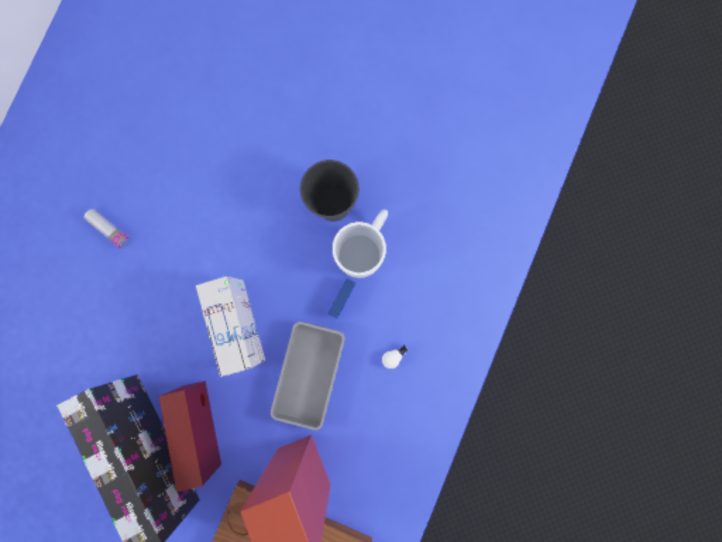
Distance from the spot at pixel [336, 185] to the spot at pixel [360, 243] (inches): 4 inches
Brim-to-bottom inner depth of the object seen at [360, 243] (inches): 3 inches
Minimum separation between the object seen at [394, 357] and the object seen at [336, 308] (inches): 3 inches
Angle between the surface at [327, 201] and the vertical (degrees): 89 degrees
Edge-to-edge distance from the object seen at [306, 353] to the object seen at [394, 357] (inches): 2 inches
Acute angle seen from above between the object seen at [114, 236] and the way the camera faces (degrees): 51 degrees
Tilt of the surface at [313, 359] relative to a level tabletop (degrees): 0 degrees
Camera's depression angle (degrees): 86 degrees
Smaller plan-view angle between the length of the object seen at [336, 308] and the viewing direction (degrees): 27 degrees
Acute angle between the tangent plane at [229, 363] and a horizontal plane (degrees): 0 degrees
